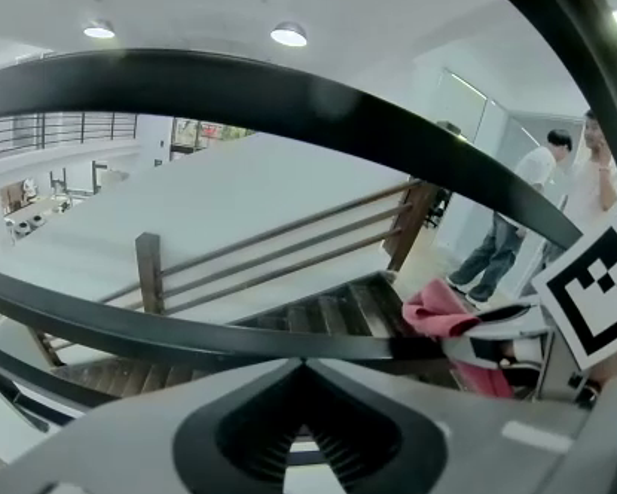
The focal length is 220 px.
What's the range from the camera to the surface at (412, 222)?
154 centimeters
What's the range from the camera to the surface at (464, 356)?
16 centimeters
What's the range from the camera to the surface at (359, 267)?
171 centimeters
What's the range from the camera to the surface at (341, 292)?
167 centimeters
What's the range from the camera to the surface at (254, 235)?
153 centimeters
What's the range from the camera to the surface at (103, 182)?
540 centimeters
